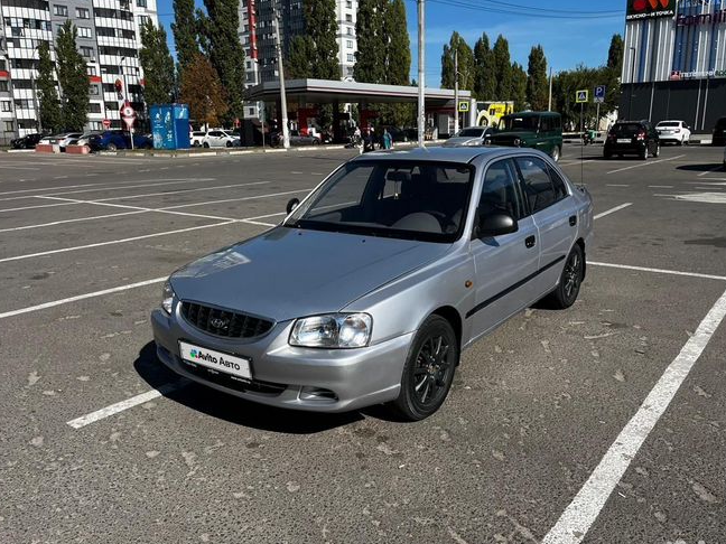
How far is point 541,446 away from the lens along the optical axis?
3.32 meters

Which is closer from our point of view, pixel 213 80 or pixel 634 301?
pixel 634 301

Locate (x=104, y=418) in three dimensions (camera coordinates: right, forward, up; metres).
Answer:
(-1.51, 3.71, -0.86)

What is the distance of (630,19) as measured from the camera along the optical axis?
179ft

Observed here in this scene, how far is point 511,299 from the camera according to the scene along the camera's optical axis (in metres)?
4.44

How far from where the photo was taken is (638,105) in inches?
2168

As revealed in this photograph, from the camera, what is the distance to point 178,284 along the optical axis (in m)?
3.74

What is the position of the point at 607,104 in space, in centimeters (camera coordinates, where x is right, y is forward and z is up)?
(2840, 7288, 1942)

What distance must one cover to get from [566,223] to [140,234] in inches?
274

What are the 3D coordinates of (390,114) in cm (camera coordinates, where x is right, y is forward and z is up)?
(339, 7789, 1939)

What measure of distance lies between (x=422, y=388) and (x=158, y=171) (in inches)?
933

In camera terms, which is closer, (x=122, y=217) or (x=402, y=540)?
(x=402, y=540)

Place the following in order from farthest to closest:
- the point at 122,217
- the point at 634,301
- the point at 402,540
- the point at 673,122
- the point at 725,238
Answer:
the point at 673,122 > the point at 122,217 > the point at 725,238 > the point at 634,301 > the point at 402,540

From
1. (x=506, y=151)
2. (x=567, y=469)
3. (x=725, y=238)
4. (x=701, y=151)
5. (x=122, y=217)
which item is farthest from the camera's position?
(x=701, y=151)

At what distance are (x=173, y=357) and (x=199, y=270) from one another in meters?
0.56

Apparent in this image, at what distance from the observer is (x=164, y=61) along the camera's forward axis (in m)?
74.2

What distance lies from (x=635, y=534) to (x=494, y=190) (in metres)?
2.51

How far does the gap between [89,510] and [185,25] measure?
74297 mm

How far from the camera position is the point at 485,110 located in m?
61.8

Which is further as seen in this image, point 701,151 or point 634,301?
point 701,151

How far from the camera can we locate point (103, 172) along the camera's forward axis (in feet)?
82.9

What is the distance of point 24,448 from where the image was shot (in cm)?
338

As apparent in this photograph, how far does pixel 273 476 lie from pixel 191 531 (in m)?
0.51
